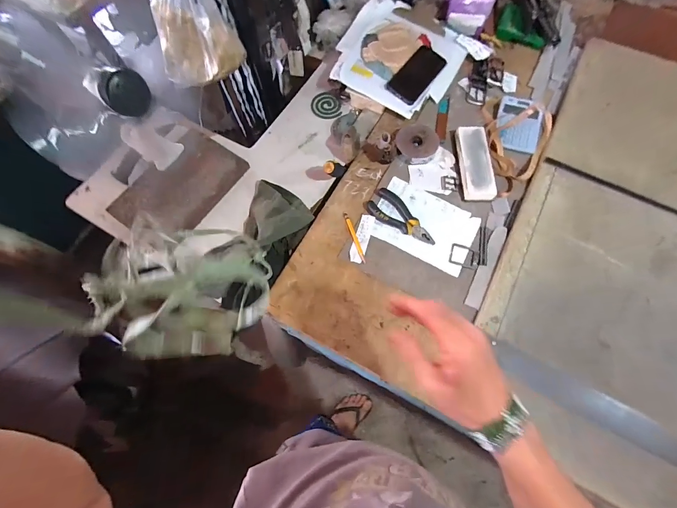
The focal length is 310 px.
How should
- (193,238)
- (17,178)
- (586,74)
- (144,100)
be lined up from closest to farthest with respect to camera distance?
(144,100) → (193,238) → (586,74) → (17,178)

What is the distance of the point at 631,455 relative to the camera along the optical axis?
0.50 m

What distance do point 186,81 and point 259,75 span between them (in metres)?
0.22

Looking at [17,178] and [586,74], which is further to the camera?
[17,178]

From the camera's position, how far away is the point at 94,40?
1.11 meters

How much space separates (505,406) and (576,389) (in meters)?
0.38

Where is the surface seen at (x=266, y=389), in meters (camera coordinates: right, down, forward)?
(-0.348, 0.651, 1.495)

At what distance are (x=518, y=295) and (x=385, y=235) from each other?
0.896 feet

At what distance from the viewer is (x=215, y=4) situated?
0.64m

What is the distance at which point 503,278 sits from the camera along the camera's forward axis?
0.59m

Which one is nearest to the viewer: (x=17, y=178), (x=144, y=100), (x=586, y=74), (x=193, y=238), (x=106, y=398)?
(x=144, y=100)

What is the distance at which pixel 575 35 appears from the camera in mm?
885

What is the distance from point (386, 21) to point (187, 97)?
0.80m

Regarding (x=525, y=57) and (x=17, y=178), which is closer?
(x=525, y=57)

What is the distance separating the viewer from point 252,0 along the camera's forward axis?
71.4 centimetres

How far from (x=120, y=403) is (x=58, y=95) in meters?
1.19

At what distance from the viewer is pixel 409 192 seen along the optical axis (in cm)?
67.6

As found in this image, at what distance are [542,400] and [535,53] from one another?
33.64 inches

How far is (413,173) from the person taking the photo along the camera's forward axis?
0.69m

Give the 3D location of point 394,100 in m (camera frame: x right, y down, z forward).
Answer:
(0.135, -0.370, 0.746)

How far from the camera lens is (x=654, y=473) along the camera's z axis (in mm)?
487

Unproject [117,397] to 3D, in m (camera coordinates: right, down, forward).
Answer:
(-0.762, 0.495, 1.074)
